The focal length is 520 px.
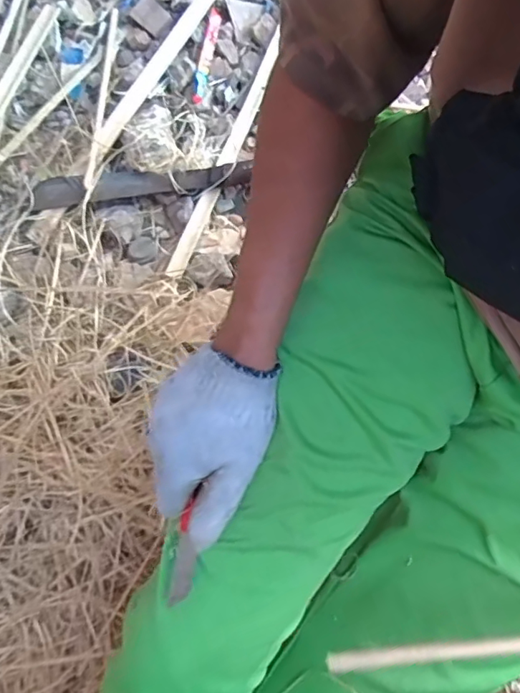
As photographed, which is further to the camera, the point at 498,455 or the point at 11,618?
the point at 11,618

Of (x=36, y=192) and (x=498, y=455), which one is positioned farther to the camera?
(x=36, y=192)

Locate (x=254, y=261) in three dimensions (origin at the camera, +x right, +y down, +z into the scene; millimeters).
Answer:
(-3, -66, 386)

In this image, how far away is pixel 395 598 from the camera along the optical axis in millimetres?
485

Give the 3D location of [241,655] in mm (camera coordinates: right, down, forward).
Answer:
(-10, 223, 439)

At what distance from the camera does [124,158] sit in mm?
774

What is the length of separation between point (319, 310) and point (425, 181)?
170 millimetres

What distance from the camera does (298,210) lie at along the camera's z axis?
1.221 feet

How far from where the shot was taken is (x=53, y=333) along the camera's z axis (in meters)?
0.732

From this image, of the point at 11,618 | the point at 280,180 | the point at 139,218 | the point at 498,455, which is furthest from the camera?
the point at 139,218

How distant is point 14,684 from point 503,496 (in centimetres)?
57.8

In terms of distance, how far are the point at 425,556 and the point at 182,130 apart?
0.639m

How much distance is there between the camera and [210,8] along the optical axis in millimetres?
789

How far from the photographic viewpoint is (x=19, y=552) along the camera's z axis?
0.711 m

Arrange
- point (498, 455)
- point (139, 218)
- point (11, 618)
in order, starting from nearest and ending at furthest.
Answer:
point (498, 455) → point (11, 618) → point (139, 218)

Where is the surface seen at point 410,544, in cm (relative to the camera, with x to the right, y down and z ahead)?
(13.4, 16.7, 47.9)

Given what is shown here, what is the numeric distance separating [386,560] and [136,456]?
0.337 m

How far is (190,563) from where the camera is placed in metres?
0.424

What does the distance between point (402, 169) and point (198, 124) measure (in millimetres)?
472

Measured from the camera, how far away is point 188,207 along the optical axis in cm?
76.7

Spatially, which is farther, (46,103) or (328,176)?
(46,103)

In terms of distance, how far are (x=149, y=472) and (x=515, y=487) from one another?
432mm

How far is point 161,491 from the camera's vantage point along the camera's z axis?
1.385 ft
